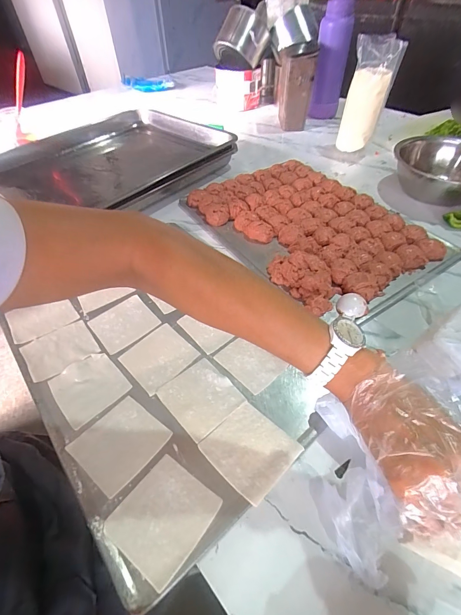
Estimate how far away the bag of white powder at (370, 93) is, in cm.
76.3
